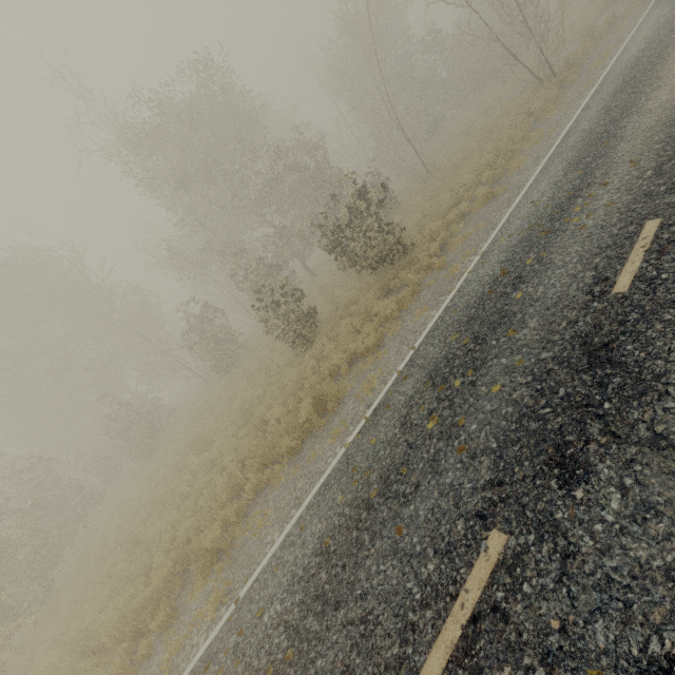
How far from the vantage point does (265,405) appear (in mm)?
12211

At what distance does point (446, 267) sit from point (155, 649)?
11.1 meters

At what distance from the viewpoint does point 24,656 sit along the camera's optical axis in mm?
10945

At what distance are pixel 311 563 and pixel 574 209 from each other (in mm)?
7922

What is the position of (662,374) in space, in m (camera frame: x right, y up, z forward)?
(3.29, -0.38, 3.41)

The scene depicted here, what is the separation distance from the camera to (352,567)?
4.46 meters

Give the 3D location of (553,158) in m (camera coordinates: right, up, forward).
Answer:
(5.94, 4.92, 9.30)

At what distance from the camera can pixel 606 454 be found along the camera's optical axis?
10.7 feet

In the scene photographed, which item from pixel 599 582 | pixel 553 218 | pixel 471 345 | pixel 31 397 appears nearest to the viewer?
pixel 599 582

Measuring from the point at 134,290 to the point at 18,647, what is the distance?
71.1 ft

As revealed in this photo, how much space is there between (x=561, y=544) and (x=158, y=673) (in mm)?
7523

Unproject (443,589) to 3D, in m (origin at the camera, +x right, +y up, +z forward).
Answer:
(1.09, -2.58, 3.46)

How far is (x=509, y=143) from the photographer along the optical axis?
13.1 meters

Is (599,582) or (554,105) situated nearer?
(599,582)

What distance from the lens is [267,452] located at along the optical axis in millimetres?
8719

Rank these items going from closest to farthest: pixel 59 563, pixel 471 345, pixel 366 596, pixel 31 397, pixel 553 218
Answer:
pixel 366 596 < pixel 471 345 < pixel 553 218 < pixel 59 563 < pixel 31 397

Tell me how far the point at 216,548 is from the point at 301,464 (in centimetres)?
263

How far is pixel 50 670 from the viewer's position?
9273 mm

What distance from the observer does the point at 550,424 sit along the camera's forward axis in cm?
388

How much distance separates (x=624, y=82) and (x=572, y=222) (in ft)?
21.9

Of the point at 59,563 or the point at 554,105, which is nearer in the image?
the point at 554,105

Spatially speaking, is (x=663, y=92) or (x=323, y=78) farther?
(x=323, y=78)

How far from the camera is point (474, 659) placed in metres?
2.89
